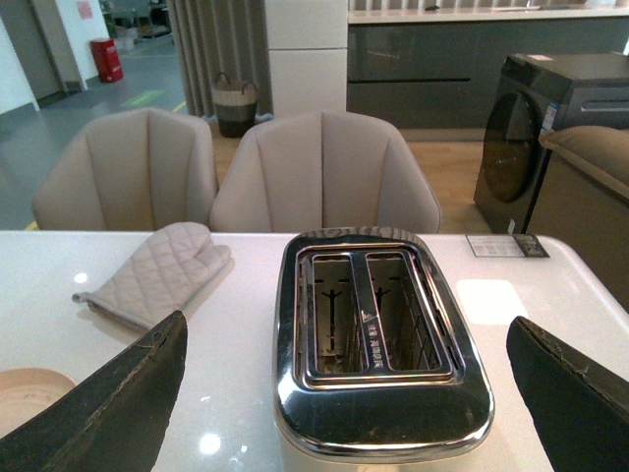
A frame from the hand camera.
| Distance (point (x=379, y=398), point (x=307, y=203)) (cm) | 68.7 |
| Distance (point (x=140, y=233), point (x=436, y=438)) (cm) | 71.6 |
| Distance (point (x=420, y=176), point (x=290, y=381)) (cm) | 67.9 |
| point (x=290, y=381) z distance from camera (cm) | 27.3 |
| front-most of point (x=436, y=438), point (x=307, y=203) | point (x=436, y=438) |
